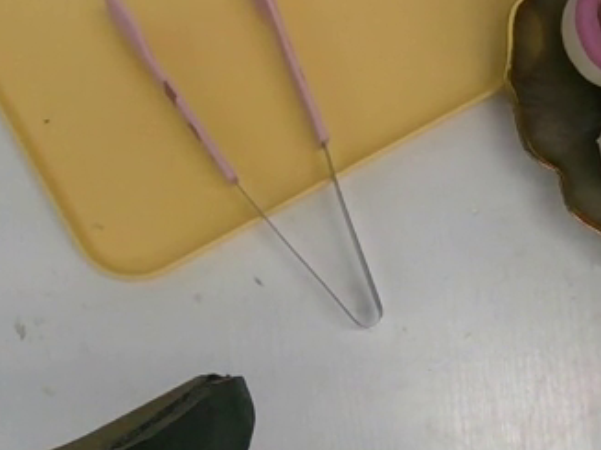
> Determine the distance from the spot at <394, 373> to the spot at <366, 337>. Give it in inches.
1.1 in.
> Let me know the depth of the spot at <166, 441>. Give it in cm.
11.9 cm.
